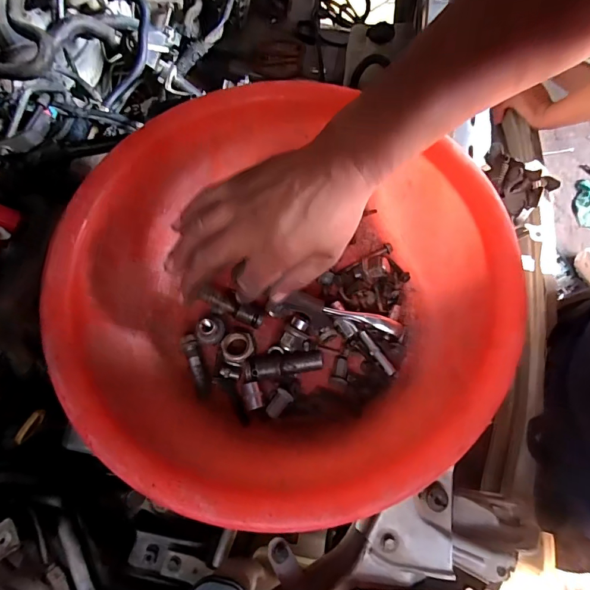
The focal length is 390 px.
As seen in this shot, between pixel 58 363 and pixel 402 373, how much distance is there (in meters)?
0.292

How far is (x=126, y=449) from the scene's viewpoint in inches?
10.43

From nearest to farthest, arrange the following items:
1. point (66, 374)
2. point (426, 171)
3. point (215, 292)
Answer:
1. point (66, 374)
2. point (426, 171)
3. point (215, 292)

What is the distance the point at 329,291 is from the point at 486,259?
15.5 centimetres

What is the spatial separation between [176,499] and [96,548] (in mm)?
347

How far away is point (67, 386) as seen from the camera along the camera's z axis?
0.910ft

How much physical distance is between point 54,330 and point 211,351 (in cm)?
14.3

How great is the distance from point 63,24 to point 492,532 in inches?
32.83

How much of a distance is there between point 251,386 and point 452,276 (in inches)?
8.47

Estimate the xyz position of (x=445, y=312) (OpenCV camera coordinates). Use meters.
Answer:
(0.140, 0.016, 0.367)

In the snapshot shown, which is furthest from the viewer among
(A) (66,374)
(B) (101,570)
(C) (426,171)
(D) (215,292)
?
(B) (101,570)

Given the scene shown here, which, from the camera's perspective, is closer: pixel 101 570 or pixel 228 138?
pixel 228 138

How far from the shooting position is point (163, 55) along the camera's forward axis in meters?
0.614

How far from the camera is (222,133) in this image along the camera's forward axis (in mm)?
383

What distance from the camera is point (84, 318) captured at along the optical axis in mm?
320

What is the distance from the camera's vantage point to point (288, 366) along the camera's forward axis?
38.3 centimetres

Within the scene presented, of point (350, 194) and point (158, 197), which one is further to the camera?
point (158, 197)

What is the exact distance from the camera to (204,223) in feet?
1.017

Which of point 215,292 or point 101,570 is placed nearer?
point 215,292

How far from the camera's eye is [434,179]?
0.361 m

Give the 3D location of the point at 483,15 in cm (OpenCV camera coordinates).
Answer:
(13.0, -19.3, 27.3)

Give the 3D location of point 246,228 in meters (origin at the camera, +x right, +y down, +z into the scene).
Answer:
(-0.037, -0.050, 0.300)

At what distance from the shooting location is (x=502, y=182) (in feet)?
1.615
